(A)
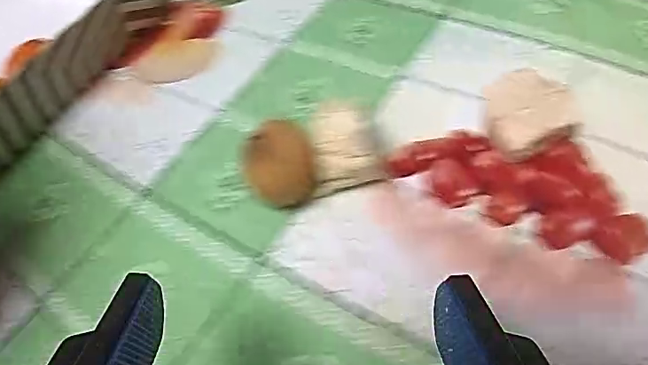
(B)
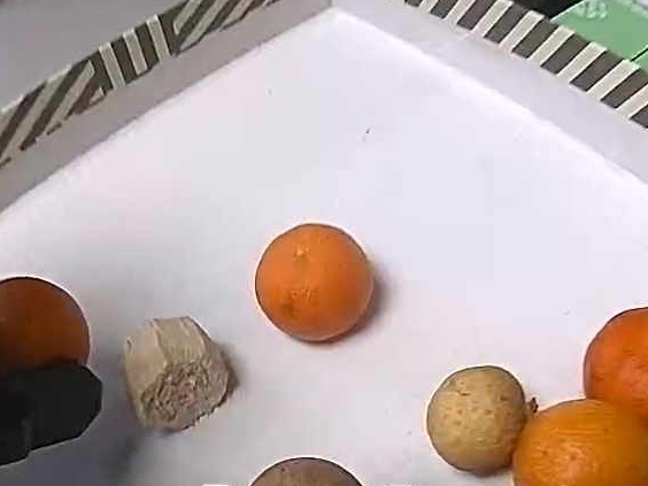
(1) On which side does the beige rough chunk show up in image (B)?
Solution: left
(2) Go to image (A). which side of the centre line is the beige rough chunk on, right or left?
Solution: right
